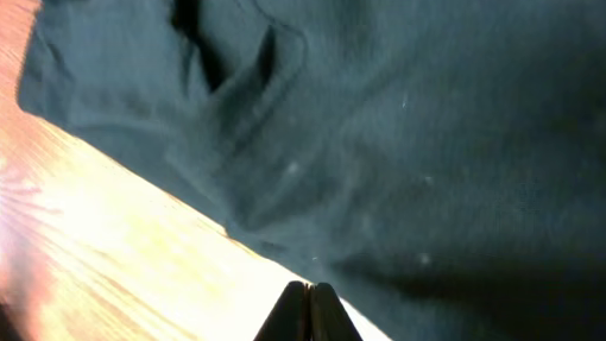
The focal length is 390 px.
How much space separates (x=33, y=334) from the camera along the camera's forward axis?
0.409 metres

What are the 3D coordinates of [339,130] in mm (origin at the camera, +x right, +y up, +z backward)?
(14, 15, -145)

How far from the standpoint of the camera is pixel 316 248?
15.6cm

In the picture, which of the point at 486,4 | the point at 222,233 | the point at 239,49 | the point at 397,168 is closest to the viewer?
the point at 486,4

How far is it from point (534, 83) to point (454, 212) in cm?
4.6

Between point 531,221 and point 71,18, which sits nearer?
point 531,221

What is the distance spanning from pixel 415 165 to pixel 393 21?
4.8cm

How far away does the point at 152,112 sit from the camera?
0.193 metres

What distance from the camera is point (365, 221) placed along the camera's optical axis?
144mm

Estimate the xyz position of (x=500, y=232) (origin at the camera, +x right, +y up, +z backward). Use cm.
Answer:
(6.3, -2.0, -12.1)

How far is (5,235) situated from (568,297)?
50.1cm

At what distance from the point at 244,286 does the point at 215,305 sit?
2.9 centimetres

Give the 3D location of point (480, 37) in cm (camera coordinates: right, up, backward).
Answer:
(5.3, 4.0, -11.3)

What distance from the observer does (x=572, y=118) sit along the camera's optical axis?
107 millimetres

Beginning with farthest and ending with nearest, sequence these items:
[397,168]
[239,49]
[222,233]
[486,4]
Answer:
[222,233] > [239,49] > [397,168] > [486,4]

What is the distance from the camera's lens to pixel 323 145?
14.9 centimetres

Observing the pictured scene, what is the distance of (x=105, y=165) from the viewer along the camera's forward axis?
269mm

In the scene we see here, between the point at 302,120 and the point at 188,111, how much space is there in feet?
0.182

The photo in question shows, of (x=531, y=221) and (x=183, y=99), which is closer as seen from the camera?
(x=531, y=221)

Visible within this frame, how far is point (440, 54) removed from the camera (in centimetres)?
12.0

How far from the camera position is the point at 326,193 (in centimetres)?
15.1

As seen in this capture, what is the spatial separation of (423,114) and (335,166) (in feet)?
0.126

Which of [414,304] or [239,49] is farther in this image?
[239,49]
